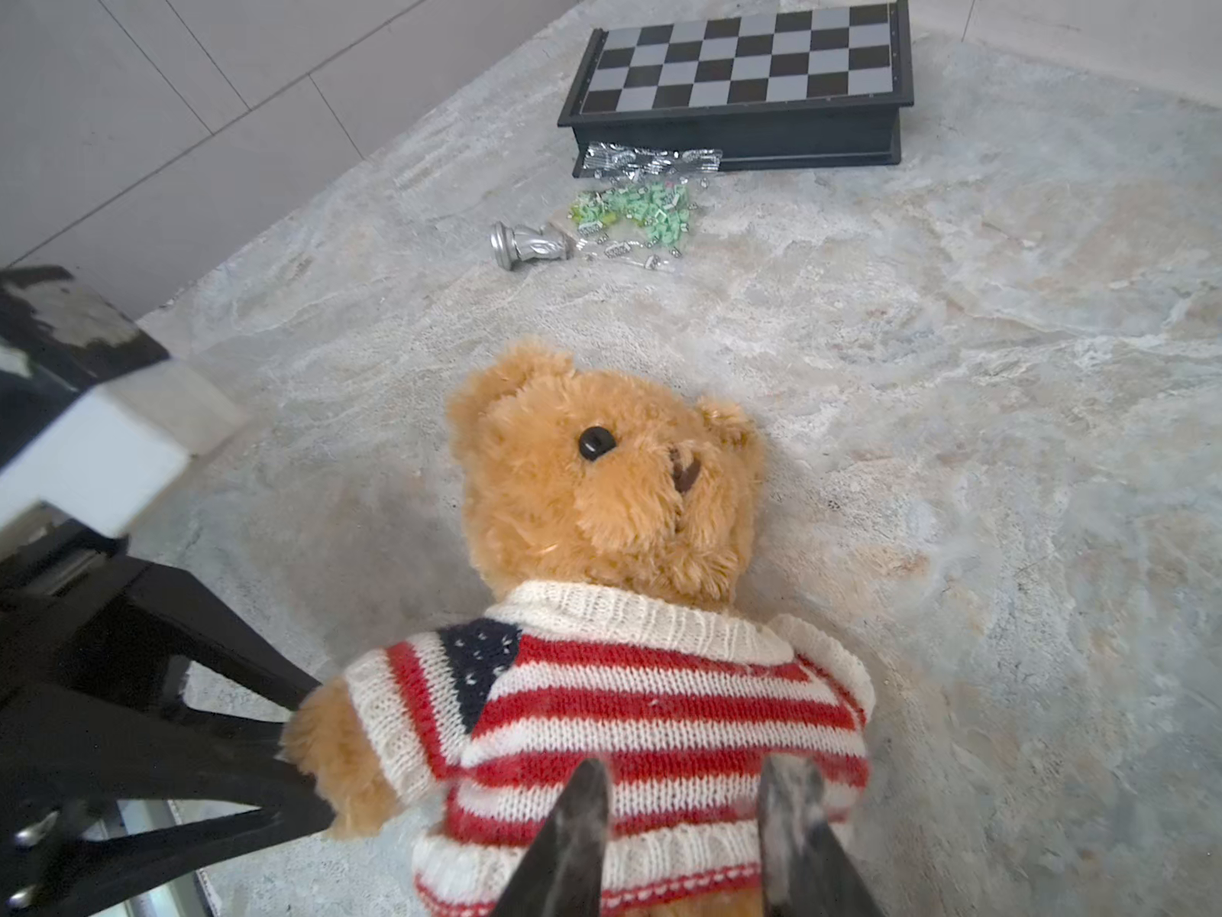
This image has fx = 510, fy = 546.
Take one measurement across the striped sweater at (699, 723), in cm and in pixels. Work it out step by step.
Actual size ≈ 17.5 cm
Edges: (388, 781), (872, 691)
Apparent size = sqrt((872 - 388)^2 + (781 - 691)^2) = 492 px
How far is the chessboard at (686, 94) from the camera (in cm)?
36.2
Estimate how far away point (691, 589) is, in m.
0.19
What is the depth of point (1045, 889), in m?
0.19
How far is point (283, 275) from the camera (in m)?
0.42
